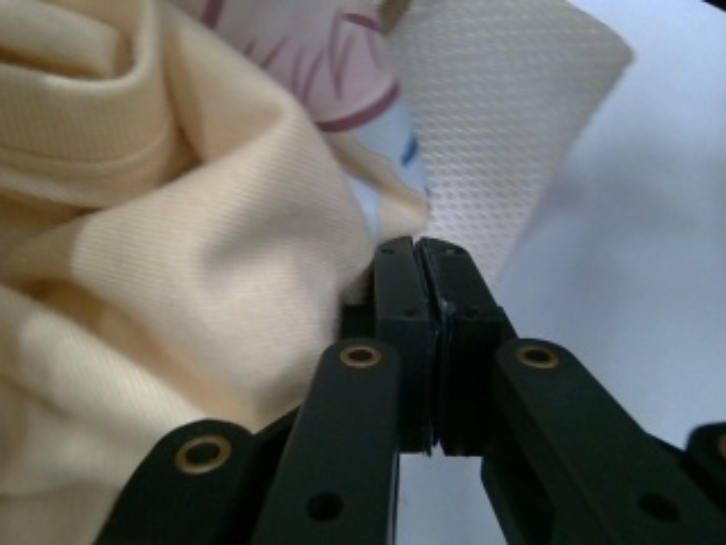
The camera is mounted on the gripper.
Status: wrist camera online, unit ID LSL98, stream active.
**Question:** Report the point-to-point distance between the cloth at (116,260) and the point at (681,157).
**Answer:** 0.209 metres

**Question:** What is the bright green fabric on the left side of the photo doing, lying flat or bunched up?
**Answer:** The fabric on the left is cream or pale yellow, not bright green, and it is bunched up in folds.

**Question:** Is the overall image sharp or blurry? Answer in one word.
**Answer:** Blurry

**Question:** At what distance from the camera does the cloth at (116,260) appear?
**Answer:** 0.088 metres

**Question:** Which is at a greater distance from the camera, the point at (656,362) or the point at (48,484)?
**Answer:** the point at (656,362)

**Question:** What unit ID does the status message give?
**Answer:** Unit ID LSL98

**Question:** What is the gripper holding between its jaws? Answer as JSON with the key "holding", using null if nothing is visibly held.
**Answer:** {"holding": null}

